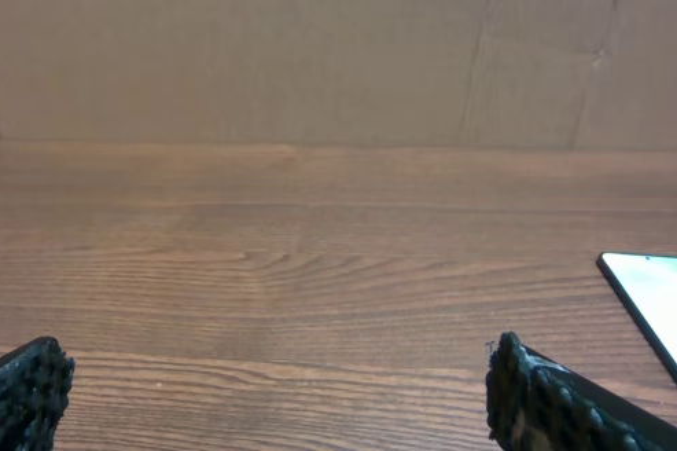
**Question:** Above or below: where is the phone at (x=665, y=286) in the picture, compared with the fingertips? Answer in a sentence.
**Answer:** The phone at (x=665, y=286) appears above the fingertips in the picture.

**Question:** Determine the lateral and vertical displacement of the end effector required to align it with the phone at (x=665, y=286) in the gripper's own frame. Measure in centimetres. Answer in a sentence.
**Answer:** In the gripper's frame, pointing the fingers straight at the phone at (x=665, y=286) calls for a shift of 29.6 cm right and 13.6 cm down.

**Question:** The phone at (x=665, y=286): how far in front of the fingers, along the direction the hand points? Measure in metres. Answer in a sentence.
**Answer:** Along the gripper's pointing direction, the phone at (x=665, y=286) lies ahead of the fingertips by 0.210 m.

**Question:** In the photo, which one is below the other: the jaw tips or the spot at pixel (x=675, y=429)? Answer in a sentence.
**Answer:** In the photo, the spot at pixel (x=675, y=429) is below the jaw tips.

